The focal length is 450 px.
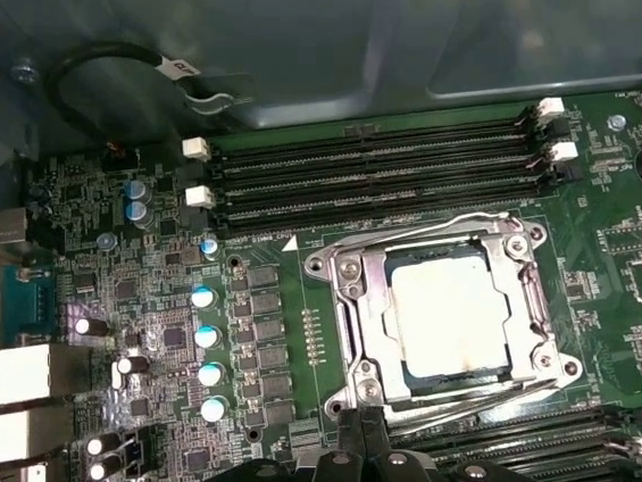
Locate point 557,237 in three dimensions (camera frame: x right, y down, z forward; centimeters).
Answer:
(10.2, -0.2, 19.1)

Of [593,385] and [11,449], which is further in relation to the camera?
[593,385]

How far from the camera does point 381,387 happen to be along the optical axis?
16.7 centimetres

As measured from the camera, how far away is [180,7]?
0.447 feet

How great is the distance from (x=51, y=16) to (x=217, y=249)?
0.092 m

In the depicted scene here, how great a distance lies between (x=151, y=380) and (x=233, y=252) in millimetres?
58

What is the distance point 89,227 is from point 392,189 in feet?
0.416

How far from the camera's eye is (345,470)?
10.0cm

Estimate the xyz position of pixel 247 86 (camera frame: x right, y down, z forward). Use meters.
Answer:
(-0.029, -0.060, 0.177)

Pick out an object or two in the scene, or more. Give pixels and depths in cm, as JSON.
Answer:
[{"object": "board", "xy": [142, 304], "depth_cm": 17.9}, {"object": "cpu", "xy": [447, 316], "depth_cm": 17.3}]

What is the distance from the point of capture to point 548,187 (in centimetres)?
18.5

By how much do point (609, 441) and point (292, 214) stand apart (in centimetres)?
15.1

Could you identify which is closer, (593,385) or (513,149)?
(593,385)

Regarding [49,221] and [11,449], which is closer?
[11,449]

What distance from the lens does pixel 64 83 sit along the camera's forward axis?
0.151 meters

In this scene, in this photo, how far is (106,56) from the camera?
14.1 centimetres

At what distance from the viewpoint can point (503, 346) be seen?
0.564 feet

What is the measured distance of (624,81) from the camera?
8.07 inches
